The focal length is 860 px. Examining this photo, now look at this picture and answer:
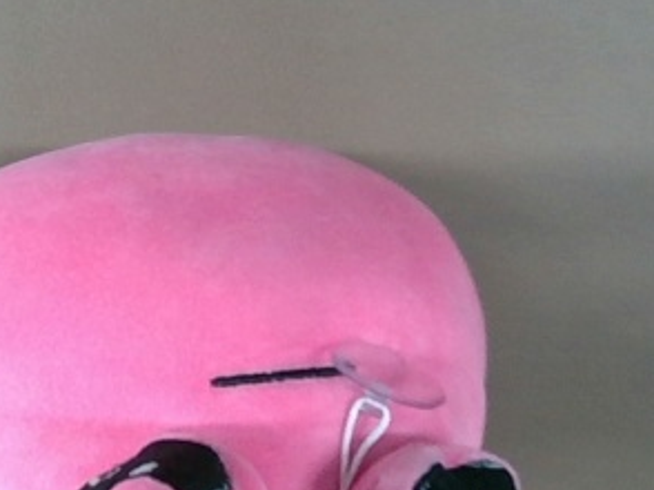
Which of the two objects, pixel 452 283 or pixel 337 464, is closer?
pixel 337 464

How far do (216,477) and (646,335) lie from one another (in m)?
0.276

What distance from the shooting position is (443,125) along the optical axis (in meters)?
0.355

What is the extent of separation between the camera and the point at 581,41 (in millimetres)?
354

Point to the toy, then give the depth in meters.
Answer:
(176, 292), 0.237 meters

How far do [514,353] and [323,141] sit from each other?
0.408 ft

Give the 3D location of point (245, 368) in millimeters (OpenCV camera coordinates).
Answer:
(-21, 32, 221)

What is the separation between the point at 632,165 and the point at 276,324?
7.88 inches

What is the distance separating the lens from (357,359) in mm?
227

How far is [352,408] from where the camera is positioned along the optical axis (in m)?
0.201

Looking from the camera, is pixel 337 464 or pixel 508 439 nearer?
pixel 337 464

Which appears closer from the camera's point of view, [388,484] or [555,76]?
[388,484]

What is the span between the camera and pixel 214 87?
13.43 inches

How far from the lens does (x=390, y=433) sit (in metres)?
0.201

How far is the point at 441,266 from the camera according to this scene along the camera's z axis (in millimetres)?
341

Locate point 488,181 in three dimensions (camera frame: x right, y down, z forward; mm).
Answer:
(65, -26, 363)

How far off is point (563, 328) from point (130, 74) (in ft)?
0.692

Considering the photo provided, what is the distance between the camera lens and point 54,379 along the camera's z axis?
23.5 cm
